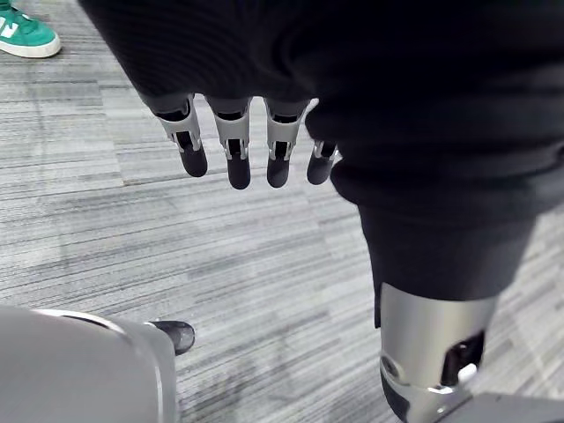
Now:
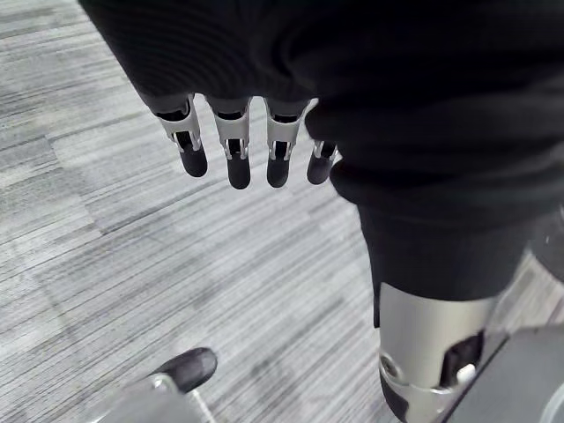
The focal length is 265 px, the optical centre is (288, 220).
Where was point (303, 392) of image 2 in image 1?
[265, 387]
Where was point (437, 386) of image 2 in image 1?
on the gripper
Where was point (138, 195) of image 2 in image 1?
[167, 159]
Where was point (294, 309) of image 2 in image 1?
[279, 307]
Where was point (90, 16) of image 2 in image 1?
on the gripper
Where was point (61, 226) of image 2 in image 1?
[89, 166]
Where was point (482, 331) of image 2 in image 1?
on the gripper
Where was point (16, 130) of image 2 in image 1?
[74, 68]
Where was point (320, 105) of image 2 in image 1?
on the gripper
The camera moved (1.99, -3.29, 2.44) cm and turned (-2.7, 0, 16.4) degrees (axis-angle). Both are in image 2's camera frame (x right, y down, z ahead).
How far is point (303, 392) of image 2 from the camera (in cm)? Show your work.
Match in image 1: (265, 387)
Lens distortion: small
Without the rotation = (265, 387) rotated by (2.7, 0, -16.4) degrees = (311, 370)
Parallax in y = 370 - 392 = -22 px
Pixels from centre = 370 - 220 = 150 px
Depth = (focal length * move down - pixels from centre * move ahead) / parallax = (265 * (-3.29) - 150 * 2.44) / (-22) = (-871.85 - 366) / (-22) = -1237.85 / (-22) = 56.3 cm
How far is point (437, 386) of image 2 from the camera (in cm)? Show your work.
Match in image 1: it moves with the camera, so can't triangulate
Depth: about 9.4 cm
